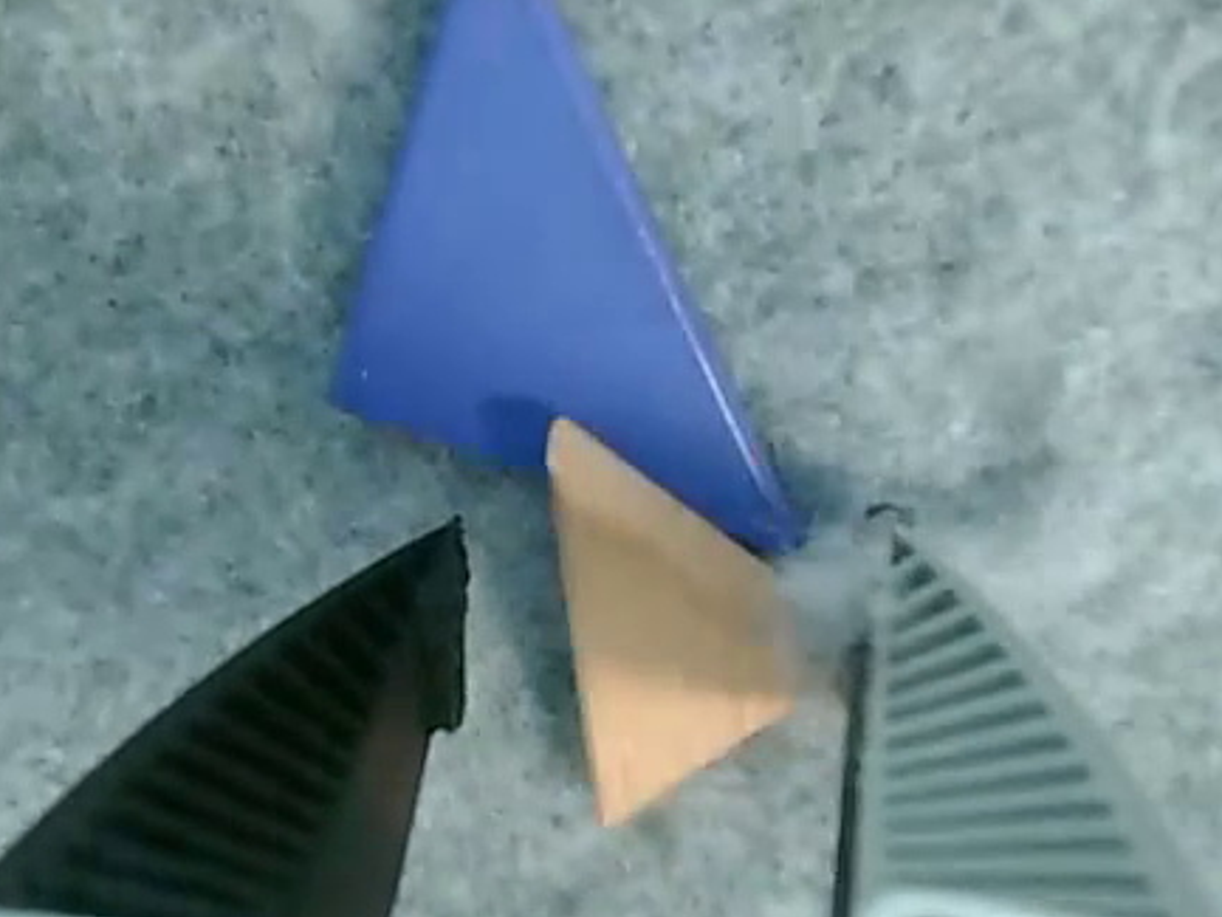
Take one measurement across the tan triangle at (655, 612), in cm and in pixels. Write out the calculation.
Actual size ≈ 2.0 cm
Edges: (570, 625), (776, 594)
Size in the image = sqrt((776 - 570)^2 + (625 - 594)^2) = 208 px
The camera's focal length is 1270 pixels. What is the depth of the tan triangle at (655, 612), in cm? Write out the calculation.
Distance from the camera = focal length * actual size / size in the image = 1270 * 2.0 / 208 = 12.2 cm
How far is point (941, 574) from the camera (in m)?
0.11
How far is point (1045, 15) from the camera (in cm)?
11.0
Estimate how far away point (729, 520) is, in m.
0.12
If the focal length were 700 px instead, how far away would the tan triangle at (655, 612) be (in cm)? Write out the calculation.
Distance from the camera = focal length * actual size / size in the image = 700 * 2.0 / 208 = 6.7 cm
